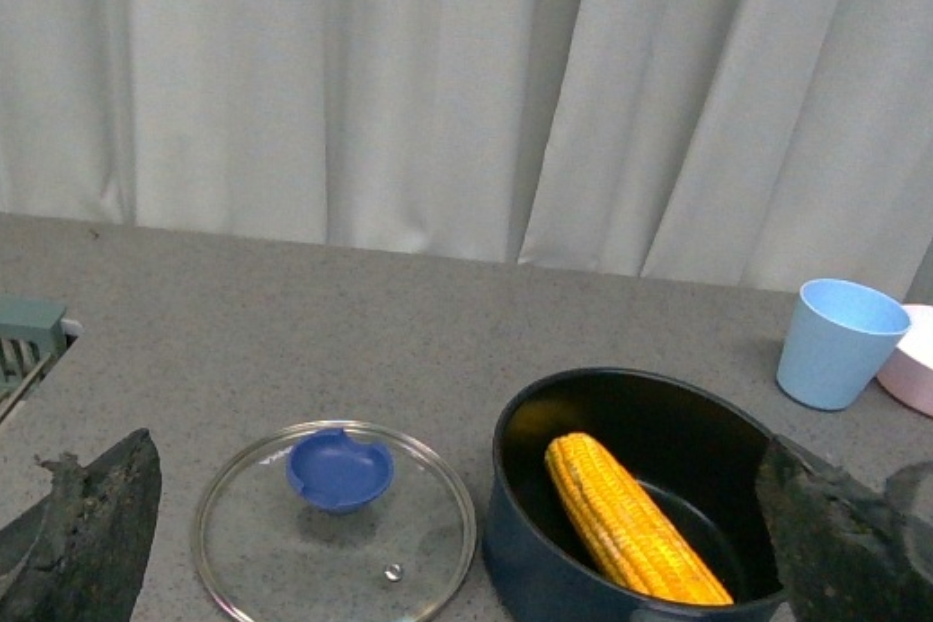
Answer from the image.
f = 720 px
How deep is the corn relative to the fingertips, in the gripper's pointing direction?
Roughly 6.9 in
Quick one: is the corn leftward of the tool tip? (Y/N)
N
